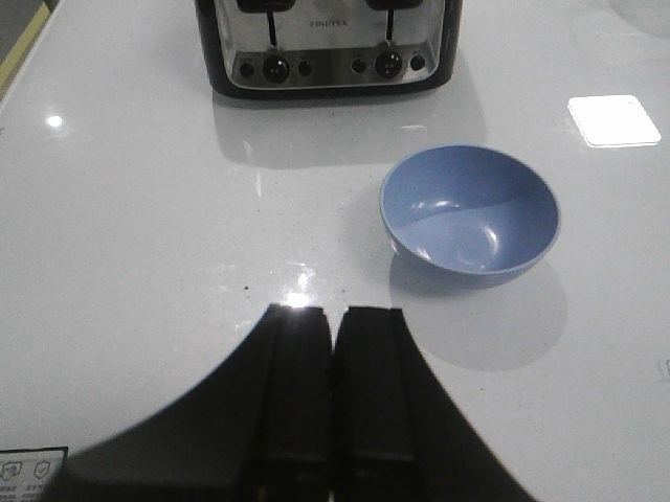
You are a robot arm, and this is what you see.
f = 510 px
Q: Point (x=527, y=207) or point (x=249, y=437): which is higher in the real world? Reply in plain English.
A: Point (x=249, y=437) is higher.
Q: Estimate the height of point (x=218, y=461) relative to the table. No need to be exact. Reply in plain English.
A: Its height is 0.28 m.
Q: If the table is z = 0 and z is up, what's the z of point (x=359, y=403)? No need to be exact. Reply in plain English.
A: It's 0.27 m up.
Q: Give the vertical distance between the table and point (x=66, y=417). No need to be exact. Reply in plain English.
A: Its height is 0.00 m.
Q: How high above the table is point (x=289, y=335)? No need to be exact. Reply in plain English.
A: Its height is 0.26 m.
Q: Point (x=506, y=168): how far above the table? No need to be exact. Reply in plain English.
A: Its height is 0.05 m.
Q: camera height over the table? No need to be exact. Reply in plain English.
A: The camera is at 0.35 m.
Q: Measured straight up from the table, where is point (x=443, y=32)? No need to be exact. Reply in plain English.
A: Its height is 0.08 m.
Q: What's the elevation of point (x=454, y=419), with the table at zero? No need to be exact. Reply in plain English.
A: Its height is 0.27 m.
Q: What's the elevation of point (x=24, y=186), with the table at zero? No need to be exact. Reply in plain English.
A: Its height is 0.00 m.
